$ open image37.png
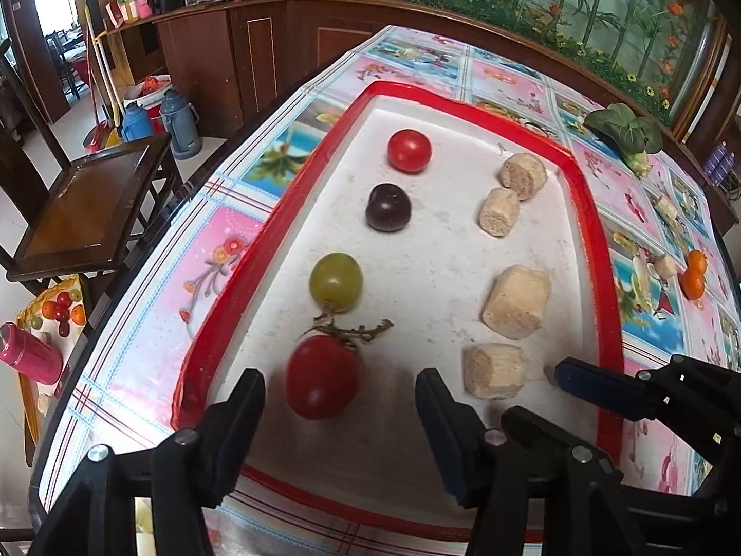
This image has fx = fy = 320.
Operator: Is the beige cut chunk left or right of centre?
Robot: Right
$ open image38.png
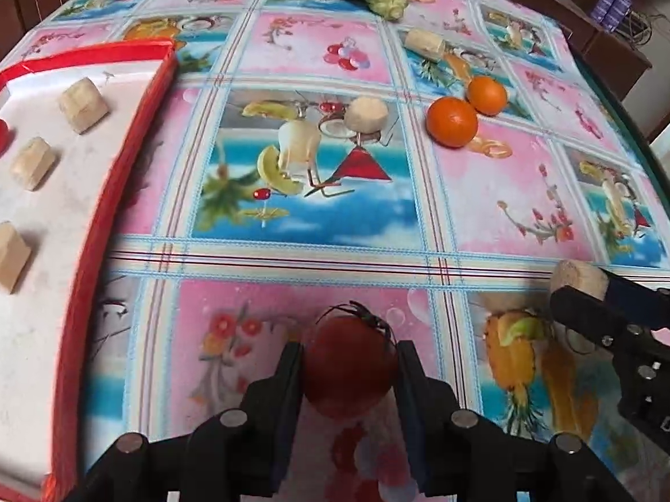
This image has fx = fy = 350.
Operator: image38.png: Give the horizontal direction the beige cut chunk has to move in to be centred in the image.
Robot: Right
